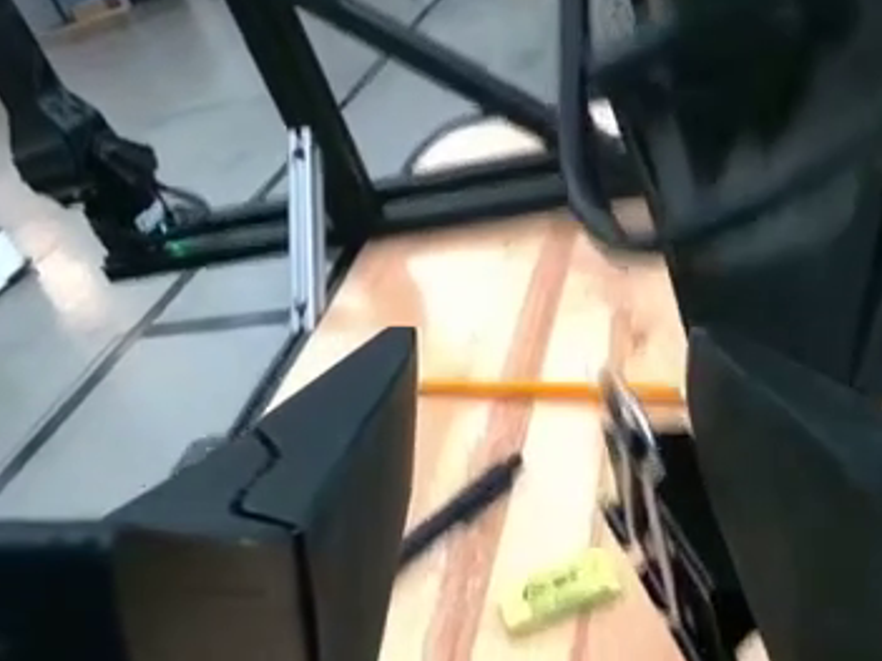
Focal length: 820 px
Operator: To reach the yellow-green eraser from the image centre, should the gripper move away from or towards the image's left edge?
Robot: away from
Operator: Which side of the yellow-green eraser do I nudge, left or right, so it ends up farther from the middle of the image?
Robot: left
